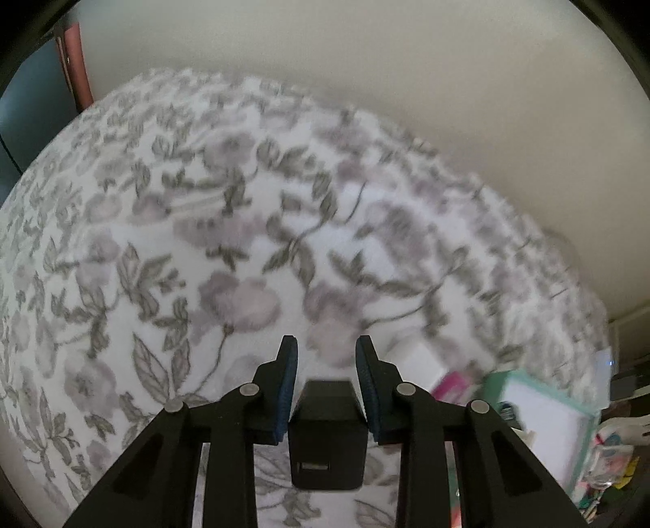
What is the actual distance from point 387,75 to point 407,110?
6.5 centimetres

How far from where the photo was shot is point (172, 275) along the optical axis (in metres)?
0.181

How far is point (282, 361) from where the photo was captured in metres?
0.096

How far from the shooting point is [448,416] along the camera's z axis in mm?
66

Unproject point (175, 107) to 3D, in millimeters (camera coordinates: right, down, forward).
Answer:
(-235, -272, 274)

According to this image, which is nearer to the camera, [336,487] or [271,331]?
[336,487]

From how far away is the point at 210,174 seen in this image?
0.227 m

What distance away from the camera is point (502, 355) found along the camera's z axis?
0.201m

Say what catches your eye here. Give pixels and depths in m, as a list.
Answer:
- black USB charger (325, 431): 0.081 m
- floral blanket (203, 252): 0.192 m

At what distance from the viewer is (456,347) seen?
197mm

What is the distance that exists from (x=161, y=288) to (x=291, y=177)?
0.164m

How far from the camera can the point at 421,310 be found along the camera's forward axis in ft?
0.674

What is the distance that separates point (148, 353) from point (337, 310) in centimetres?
15.7

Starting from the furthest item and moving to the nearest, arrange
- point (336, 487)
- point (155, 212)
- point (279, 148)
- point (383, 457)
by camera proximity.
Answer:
point (279, 148), point (155, 212), point (383, 457), point (336, 487)

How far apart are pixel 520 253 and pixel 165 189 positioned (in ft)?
1.439

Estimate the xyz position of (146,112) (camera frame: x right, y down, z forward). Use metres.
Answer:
(-0.295, -0.277, 0.265)

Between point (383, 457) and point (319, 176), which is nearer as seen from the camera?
point (383, 457)

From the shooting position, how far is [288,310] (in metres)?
0.188
